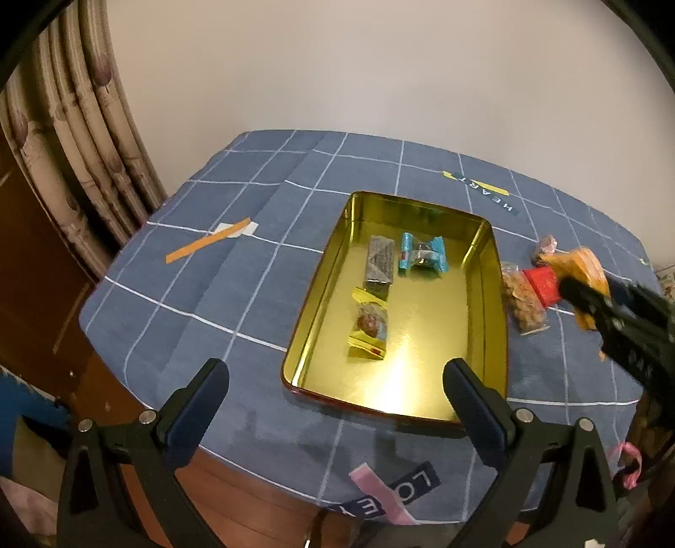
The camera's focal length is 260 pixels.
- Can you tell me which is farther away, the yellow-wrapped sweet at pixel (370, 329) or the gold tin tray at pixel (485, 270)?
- The gold tin tray.
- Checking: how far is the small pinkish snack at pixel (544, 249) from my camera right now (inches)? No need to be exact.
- 11 inches.
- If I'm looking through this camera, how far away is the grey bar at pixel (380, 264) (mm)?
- 247 millimeters.
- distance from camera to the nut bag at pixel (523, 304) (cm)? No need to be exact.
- 24 centimeters.
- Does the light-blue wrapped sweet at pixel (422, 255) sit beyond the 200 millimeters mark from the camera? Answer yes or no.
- Yes.
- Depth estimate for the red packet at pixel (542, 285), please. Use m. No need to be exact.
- 0.26 meters.
